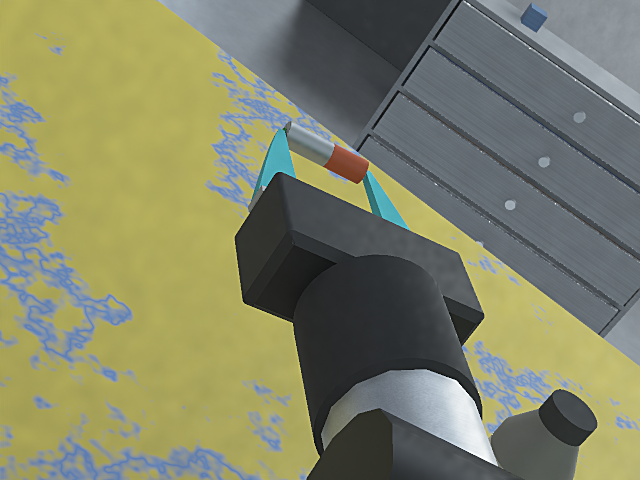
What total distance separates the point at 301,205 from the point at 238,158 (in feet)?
1.30

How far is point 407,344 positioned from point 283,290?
7.9cm

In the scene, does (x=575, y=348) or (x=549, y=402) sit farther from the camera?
(x=575, y=348)

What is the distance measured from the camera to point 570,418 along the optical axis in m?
0.64

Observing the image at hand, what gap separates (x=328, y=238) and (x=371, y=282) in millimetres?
35

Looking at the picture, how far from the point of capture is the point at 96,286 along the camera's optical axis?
0.69 m

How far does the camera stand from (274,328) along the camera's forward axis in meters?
0.76

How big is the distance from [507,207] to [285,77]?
3.276ft

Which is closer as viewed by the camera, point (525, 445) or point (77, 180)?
point (525, 445)

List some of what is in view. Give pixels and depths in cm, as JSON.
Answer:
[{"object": "battery", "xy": [325, 153], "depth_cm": 63.9}]

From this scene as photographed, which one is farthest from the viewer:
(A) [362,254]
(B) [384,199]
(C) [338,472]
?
(B) [384,199]

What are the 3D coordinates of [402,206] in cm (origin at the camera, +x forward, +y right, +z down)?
(100.4, 7.0, -2.8)

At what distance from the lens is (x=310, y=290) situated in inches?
19.80

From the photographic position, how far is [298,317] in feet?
1.66

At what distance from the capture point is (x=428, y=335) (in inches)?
18.15

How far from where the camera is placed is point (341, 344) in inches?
18.19

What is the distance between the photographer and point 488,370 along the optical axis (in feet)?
2.84

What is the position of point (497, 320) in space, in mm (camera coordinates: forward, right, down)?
(936, 140, 64)
